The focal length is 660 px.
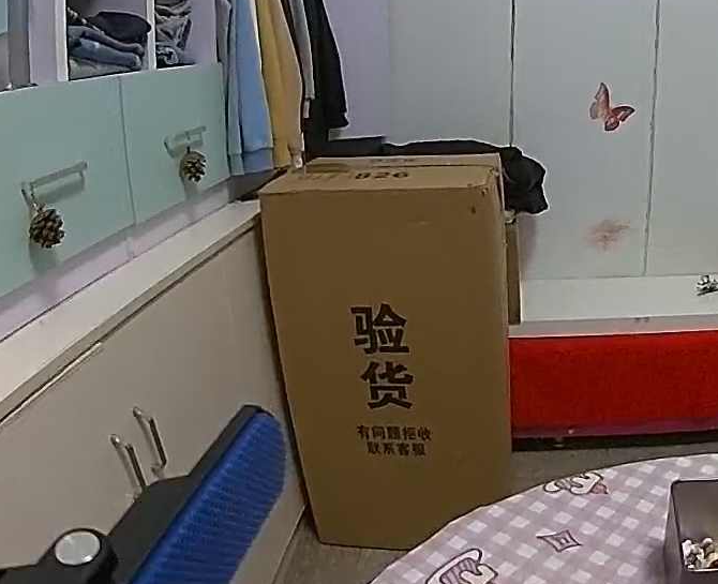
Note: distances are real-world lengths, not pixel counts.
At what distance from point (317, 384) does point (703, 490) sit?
3.195ft

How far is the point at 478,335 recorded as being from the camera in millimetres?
1212

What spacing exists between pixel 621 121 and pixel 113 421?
1466 mm

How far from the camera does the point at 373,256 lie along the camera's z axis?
1188 mm

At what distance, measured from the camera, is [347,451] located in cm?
136.3

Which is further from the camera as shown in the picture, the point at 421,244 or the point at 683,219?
the point at 683,219

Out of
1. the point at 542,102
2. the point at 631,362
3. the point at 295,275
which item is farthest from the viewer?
the point at 542,102

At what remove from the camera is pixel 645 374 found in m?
1.513

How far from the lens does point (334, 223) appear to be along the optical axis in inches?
46.54

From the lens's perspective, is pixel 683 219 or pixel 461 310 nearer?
pixel 461 310

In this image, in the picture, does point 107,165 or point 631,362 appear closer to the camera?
point 107,165

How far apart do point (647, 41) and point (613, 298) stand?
0.708m

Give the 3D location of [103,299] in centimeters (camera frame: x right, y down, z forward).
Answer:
(-36.3, 1.8, 88.2)

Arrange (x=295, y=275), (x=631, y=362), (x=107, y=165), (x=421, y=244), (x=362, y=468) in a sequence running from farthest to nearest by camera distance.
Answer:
(x=631, y=362), (x=362, y=468), (x=295, y=275), (x=421, y=244), (x=107, y=165)

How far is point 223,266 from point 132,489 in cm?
43.6

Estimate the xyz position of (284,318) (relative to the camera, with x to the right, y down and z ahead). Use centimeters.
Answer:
(-14.6, 5.2, 128.3)

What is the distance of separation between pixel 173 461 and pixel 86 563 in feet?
3.064

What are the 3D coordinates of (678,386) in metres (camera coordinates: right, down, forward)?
(0.782, 0.251, 1.505)

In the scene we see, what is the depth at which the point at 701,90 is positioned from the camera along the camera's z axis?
1557 mm

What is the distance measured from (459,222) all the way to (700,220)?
964 mm

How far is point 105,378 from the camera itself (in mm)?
805

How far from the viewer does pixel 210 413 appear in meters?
1.081

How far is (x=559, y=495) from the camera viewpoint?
0.510 metres
